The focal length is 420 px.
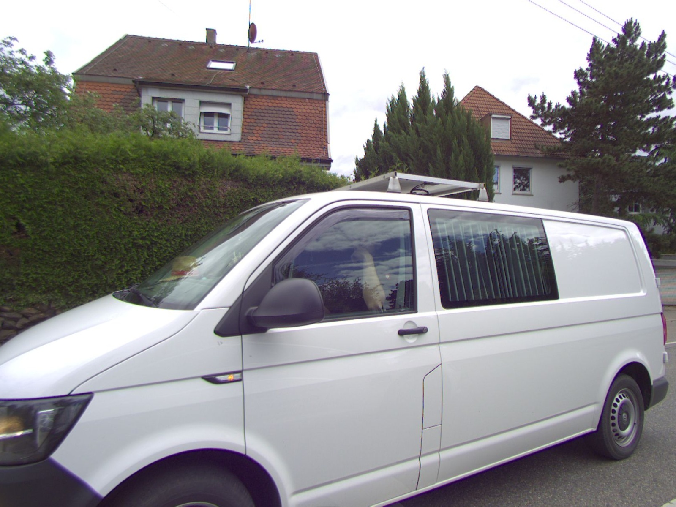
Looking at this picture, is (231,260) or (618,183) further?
(618,183)

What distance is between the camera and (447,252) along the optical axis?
2.57 meters

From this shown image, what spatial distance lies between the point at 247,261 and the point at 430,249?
1.09m

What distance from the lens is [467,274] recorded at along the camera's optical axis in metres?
2.60

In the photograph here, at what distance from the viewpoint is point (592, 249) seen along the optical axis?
3.39m

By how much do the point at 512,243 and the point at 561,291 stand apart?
0.54m

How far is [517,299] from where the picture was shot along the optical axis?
2.73 metres

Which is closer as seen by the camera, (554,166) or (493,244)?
(493,244)

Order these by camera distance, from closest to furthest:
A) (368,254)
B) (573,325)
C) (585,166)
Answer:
1. (368,254)
2. (573,325)
3. (585,166)

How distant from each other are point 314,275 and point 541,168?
23.9 m

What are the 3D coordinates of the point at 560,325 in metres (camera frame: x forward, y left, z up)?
(2.95, -1.56, -0.48)

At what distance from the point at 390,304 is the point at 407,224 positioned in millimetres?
453

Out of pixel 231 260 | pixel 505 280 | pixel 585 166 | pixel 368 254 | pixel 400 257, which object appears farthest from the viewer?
pixel 585 166

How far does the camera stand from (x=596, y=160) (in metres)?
18.7

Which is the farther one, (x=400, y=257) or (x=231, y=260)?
(x=400, y=257)

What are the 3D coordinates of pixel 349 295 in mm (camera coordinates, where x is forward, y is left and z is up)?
(2444, -63, -240)

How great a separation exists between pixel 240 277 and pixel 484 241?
5.64 ft

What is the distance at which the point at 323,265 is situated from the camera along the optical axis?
3300mm

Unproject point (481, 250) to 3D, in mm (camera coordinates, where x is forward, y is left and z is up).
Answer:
(2761, -941, 16)

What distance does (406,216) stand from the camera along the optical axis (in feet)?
7.96

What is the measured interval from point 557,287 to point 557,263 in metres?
0.18

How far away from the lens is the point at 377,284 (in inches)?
95.8

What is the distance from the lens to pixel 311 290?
3359mm
